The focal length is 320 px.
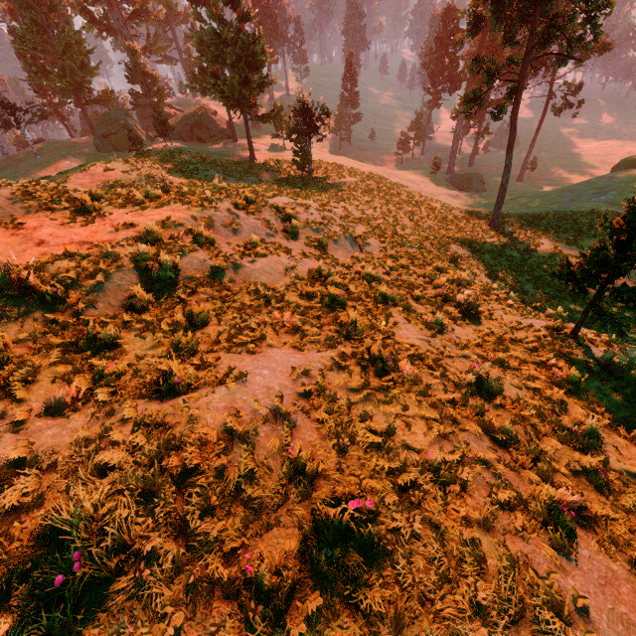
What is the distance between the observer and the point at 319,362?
536 cm

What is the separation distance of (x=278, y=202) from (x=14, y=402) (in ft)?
38.4

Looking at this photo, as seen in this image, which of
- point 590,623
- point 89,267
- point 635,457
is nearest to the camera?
point 590,623

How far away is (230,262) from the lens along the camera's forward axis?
8328 millimetres

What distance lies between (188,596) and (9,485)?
6.80 ft

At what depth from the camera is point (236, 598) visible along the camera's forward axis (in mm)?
2381

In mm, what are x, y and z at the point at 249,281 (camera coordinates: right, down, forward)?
(-1746, -930, 8156)

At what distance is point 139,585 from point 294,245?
10225mm

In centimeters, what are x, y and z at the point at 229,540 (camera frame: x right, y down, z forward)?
(-74, 185, 265)

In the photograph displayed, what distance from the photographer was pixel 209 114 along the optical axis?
4641 cm

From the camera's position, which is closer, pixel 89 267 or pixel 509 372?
pixel 509 372

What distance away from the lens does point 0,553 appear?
218cm

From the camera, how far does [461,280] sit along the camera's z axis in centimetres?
1150

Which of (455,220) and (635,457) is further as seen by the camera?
(455,220)

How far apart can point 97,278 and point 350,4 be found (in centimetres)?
10472

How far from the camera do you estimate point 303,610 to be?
2.35 m

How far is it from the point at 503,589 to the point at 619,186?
4668cm

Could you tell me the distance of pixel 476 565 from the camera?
2643 mm

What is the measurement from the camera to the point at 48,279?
6.33 metres

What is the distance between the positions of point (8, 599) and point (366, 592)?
8.19 ft

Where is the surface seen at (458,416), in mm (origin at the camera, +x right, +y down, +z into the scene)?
(1936, 1362, 4379)

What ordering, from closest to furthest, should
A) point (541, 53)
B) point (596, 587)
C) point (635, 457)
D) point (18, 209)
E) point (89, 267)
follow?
point (596, 587) < point (635, 457) < point (89, 267) < point (18, 209) < point (541, 53)

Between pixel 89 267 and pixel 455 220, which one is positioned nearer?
pixel 89 267
